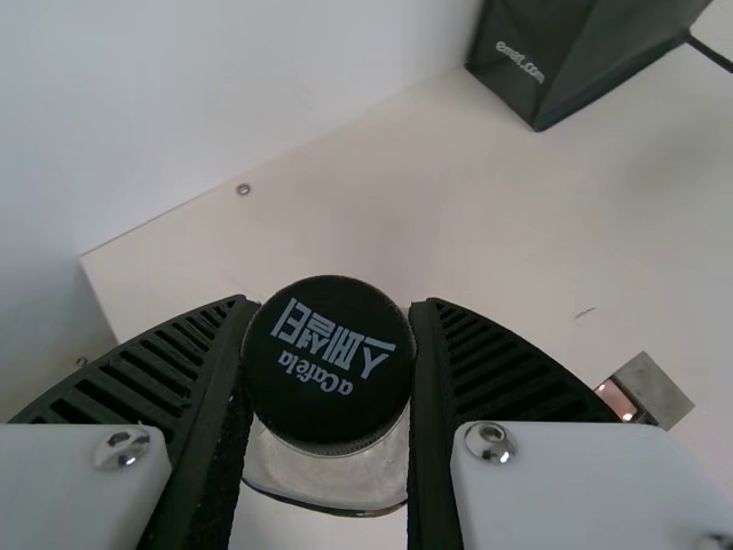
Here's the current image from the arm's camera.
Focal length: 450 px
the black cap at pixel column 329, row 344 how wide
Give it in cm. 3.7
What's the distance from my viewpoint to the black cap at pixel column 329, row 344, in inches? 3.9
